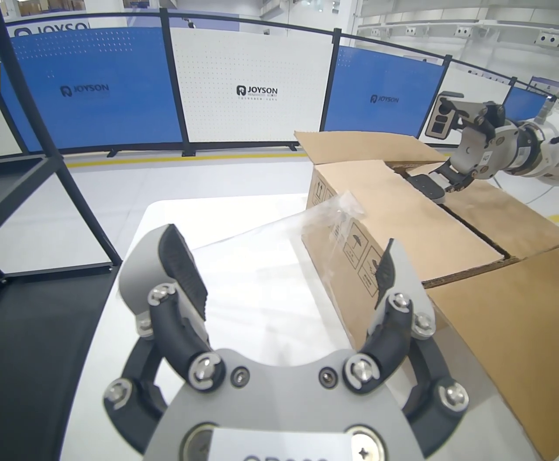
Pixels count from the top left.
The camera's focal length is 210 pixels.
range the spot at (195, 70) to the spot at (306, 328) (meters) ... 2.30
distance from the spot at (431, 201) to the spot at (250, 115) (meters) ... 2.25
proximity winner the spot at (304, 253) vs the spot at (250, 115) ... spot at (304, 253)
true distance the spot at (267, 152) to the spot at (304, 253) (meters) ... 2.22
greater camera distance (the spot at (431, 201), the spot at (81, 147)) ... spot at (81, 147)
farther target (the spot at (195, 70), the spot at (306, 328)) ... spot at (195, 70)
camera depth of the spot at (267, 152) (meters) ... 2.40
